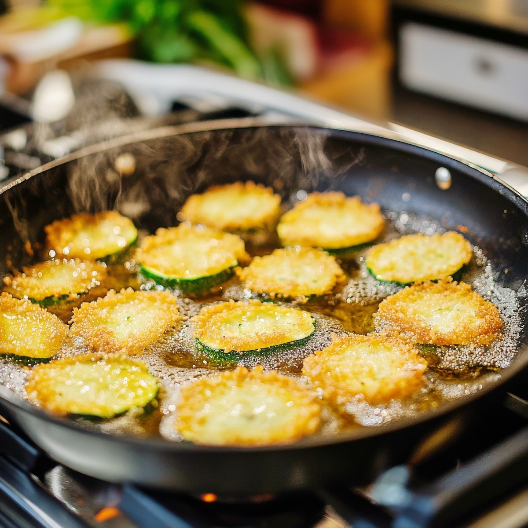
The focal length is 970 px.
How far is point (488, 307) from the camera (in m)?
0.463
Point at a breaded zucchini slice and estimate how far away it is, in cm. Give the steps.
Location: (246, 409)
Edges: (176, 409), (320, 408)
Size in pixels = sqrt((320 - 176)**2 + (409 - 408)**2) = 144 px
Real size ~ 6.0 cm
Distance = focal length * real size / size in pixels = 970 * 6.0 / 144 = 40.4 cm
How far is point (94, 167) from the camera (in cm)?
55.9
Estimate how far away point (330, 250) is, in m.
0.537
